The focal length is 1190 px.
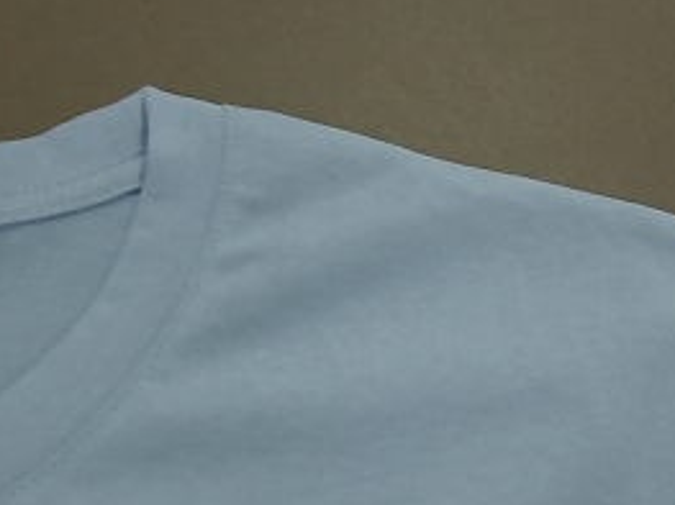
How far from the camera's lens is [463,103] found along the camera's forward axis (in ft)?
1.021

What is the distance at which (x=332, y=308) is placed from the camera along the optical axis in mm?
274

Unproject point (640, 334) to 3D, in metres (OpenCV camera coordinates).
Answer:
(0.071, 0.019, 0.275)

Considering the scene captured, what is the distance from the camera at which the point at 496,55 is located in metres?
0.322

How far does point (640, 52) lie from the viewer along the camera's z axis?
32.6 centimetres

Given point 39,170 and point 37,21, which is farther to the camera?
point 37,21

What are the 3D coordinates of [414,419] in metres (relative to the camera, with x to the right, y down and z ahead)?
(0.017, 0.037, 0.260)

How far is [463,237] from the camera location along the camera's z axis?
28.6 cm

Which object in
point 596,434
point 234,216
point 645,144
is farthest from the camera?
point 645,144

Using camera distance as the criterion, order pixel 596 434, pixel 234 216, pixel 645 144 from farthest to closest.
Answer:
pixel 645 144 > pixel 234 216 > pixel 596 434

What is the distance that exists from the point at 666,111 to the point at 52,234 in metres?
0.161

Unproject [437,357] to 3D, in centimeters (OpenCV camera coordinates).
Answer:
(2.3, 2.4, 26.8)

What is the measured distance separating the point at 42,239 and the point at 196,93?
5.7 centimetres

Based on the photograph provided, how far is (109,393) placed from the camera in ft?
0.850

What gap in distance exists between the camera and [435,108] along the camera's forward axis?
310mm

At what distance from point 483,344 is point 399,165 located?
5.3 cm

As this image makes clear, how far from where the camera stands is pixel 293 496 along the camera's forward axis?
249 millimetres

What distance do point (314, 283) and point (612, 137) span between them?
91 mm

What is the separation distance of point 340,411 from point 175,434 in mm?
36

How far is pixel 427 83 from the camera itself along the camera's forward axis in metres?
0.314

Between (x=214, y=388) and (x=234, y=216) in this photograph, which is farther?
(x=234, y=216)

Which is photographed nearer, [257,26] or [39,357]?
[39,357]
